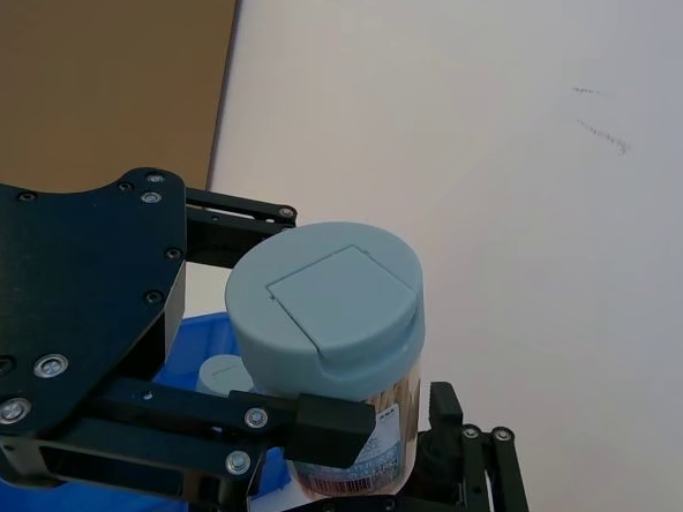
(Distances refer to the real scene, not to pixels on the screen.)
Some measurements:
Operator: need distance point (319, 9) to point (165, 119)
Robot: 28.5cm
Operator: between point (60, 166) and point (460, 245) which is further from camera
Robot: point (60, 166)
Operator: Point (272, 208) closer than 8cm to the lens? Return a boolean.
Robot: false
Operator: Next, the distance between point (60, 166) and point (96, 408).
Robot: 64.9cm
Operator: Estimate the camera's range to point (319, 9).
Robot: 52.6cm
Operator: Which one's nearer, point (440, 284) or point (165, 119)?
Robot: point (440, 284)
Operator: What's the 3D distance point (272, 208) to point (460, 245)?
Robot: 28.3cm
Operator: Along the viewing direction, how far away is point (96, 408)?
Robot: 8.9cm
